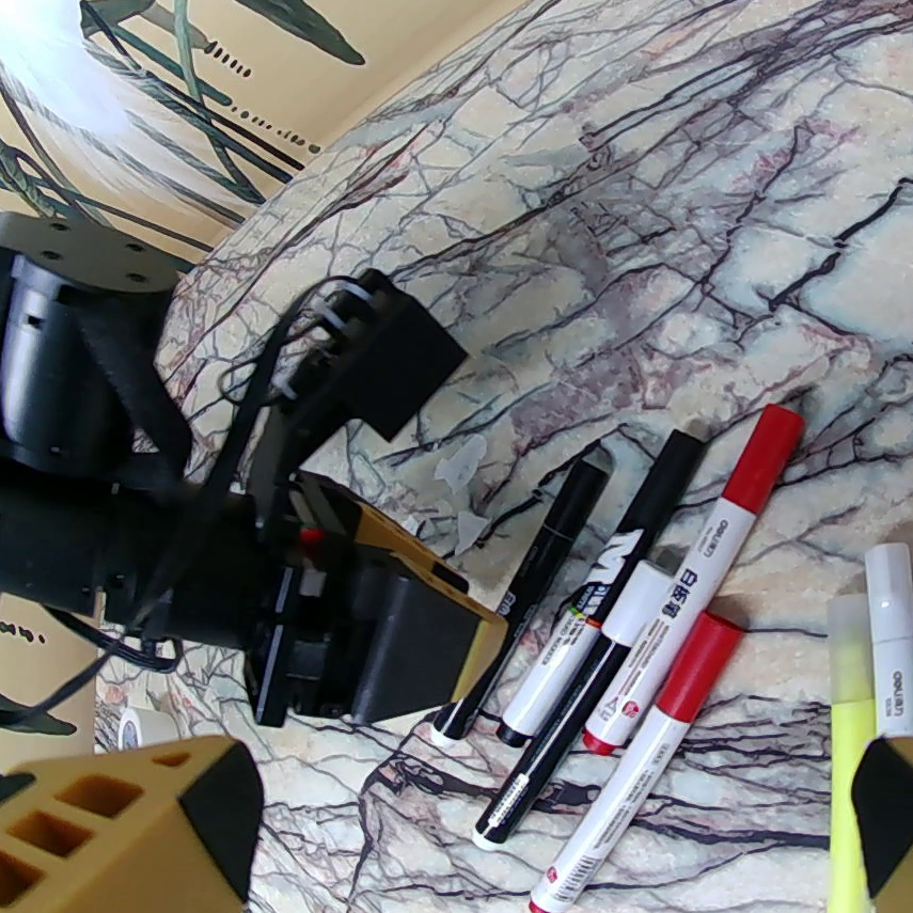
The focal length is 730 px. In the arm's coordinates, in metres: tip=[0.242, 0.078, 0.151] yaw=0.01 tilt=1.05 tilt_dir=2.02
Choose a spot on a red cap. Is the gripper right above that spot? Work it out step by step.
Red cap: pixel (781, 428)
Going straight down, the gripper lands at: (848, 694)
Offset right in the picture ≈ -0.017 m
Offset up in the picture ≈ 0.094 m
Picture right, in the arm's axes = (cos(yaw), sin(yaw)) = (cos(0.01), sin(0.01)) = (1.000, 0.010)
Picture up, in the arm's axes = (-sin(yaw), cos(yaw)) = (-0.010, 1.000)
Move = offset right × picture right + offset up × picture up = -0.017 × (1.000, 0.010) + 0.094 × (-0.010, 1.000) = (-0.018, 0.094) m
New position = tip + move = (0.242, 0.078) + (-0.018, 0.094) = (0.224, 0.172) m
Length of the move = √((-0.018)² + 0.094²) = 0.096 m
Lined up (within 0.02 m)? 0.096 ≥ 0.02, so no
